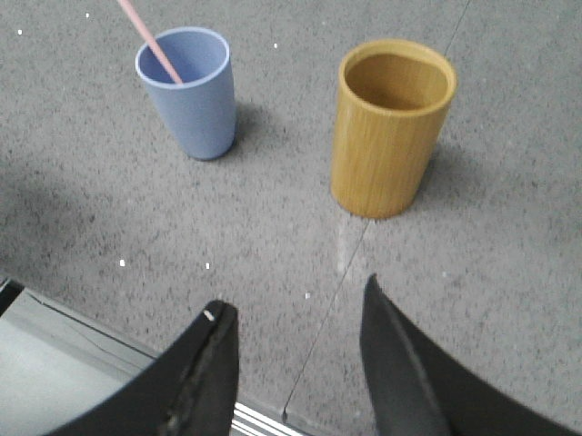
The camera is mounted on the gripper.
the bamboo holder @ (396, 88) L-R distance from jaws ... 8.2 cm to the right.
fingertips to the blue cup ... 8.1 cm to the left, then 1.6 cm up, then 28.1 cm forward.
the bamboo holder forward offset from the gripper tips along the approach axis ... 27.4 cm.
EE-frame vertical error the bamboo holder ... 3.4 cm up.
